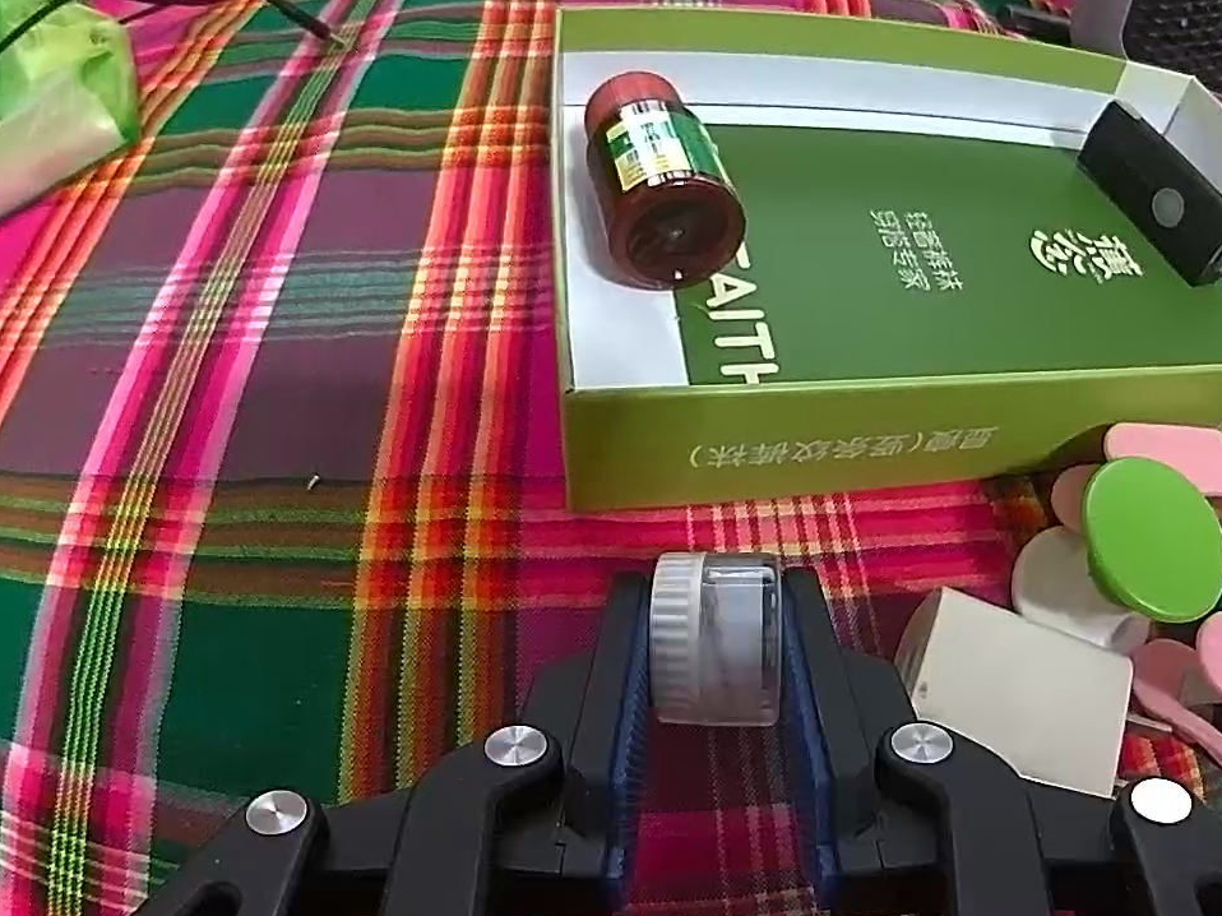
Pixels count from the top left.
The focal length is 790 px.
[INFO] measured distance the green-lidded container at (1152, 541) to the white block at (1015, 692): 37 millimeters
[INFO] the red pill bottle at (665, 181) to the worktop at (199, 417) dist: 116 millimeters
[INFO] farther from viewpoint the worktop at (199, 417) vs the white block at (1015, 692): The worktop
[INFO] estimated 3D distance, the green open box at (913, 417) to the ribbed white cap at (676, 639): 60 millimeters
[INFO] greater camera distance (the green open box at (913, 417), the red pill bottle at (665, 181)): The red pill bottle
